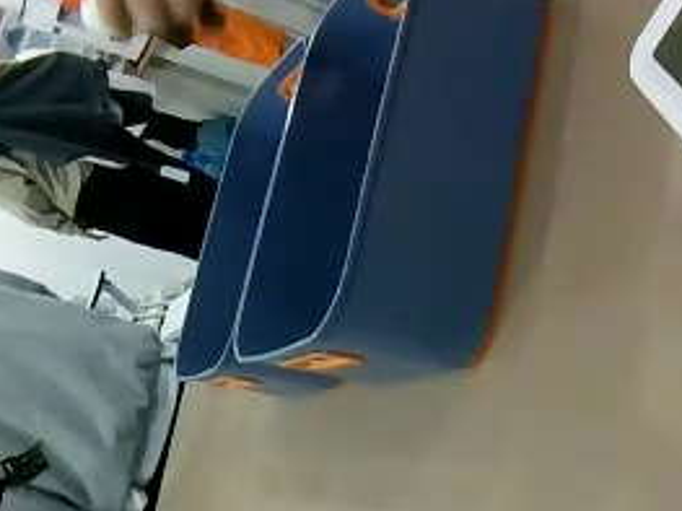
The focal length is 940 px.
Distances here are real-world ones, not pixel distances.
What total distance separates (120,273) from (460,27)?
4.601 metres

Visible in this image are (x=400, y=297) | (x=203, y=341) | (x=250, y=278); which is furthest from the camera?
(x=203, y=341)

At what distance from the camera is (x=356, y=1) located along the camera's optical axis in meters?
0.674

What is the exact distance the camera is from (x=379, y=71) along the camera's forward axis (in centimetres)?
71.9

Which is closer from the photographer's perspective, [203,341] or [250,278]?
[250,278]

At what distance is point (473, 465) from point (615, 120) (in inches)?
7.78

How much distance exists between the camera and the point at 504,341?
0.503 metres

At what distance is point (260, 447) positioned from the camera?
33.23 inches

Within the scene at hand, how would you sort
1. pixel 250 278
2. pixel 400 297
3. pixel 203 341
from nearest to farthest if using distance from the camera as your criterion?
1. pixel 400 297
2. pixel 250 278
3. pixel 203 341

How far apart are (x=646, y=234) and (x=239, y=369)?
13.99 inches

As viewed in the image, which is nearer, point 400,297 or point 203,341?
point 400,297

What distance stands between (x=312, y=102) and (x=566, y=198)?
0.268 m

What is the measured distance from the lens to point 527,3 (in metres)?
0.563

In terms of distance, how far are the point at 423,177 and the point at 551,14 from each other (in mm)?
152

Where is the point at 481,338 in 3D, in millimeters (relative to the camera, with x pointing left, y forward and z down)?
(-78, 518, 45)

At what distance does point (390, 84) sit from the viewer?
1.662 feet

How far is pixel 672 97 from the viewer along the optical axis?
0.347 m

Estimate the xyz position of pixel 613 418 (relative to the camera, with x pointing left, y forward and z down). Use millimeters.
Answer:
(-119, 394, 69)

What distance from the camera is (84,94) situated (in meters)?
2.902

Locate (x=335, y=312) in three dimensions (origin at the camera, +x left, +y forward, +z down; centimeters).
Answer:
(0.3, 48.4, 2.9)

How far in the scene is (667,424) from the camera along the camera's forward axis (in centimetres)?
36.0
